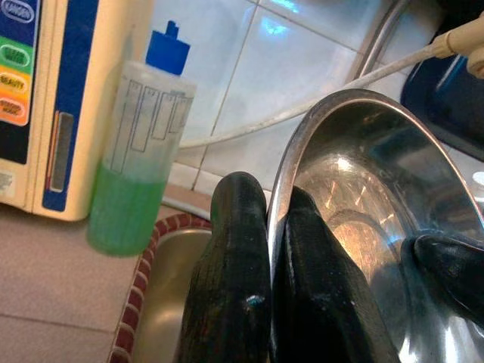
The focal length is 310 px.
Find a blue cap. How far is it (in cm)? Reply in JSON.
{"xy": [167, 53], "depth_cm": 23.3}
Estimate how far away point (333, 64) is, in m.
0.427
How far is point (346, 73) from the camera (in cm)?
43.4
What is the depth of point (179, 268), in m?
0.386
